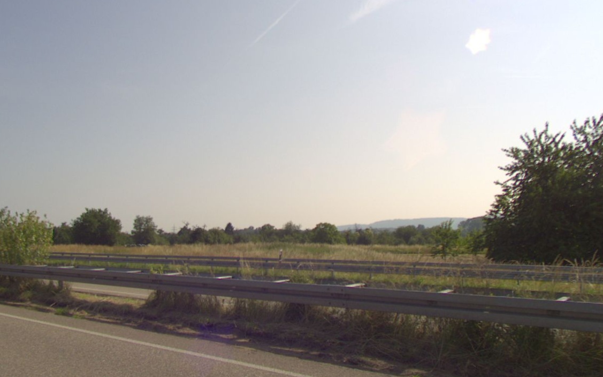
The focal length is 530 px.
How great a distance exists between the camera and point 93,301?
37.6ft

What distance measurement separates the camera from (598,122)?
3959cm

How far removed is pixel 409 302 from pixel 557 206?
111 feet

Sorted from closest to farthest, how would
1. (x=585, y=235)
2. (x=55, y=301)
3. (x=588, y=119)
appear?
(x=55, y=301) → (x=585, y=235) → (x=588, y=119)

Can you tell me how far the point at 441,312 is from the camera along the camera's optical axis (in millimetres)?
6492

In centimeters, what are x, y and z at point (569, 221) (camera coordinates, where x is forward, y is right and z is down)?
(3506, 1650, 210)

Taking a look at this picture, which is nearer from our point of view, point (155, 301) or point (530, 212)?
point (155, 301)

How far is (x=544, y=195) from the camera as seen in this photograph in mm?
36939

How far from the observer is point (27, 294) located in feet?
40.3

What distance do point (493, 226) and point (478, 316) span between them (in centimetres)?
3576

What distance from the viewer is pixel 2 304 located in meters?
11.4

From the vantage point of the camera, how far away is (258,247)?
55376mm

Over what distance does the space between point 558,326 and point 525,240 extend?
35.0m

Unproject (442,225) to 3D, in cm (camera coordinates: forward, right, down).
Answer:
(5275, 1338, 352)

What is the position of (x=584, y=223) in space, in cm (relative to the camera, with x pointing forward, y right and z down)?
(3559, 1768, 226)

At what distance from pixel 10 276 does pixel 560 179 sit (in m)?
33.0

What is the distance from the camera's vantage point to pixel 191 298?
954cm

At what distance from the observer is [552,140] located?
4033 cm

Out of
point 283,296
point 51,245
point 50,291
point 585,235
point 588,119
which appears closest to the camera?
point 283,296

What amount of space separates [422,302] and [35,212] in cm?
1064

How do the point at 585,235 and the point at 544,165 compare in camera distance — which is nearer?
the point at 585,235

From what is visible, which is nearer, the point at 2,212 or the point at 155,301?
the point at 155,301

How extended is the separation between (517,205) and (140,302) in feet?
118
